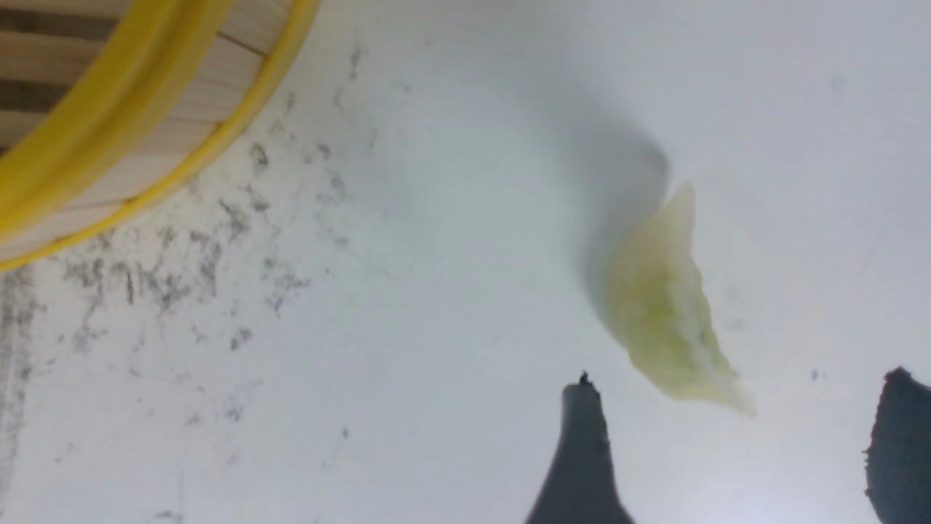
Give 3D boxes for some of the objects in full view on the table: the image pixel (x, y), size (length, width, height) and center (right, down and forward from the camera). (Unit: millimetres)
1. pale green dumpling: [660, 311]; [64, 31, 19]; [55, 17, 167] mm

